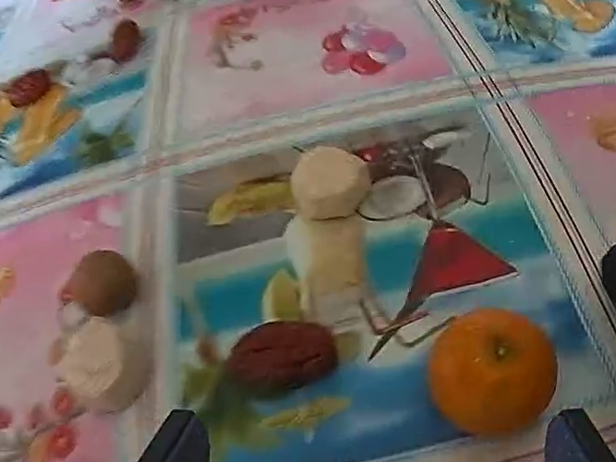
Q: Which border of the image, right or left, is farther from the orange at pixel (490,367)? Format: JSON
A: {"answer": "left"}
Q: Moving from the brown round fruit at pixel (275,358) to the orange at pixel (490,367), does the horizontal pixel coordinate increase? Format: JSON
A: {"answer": "yes"}
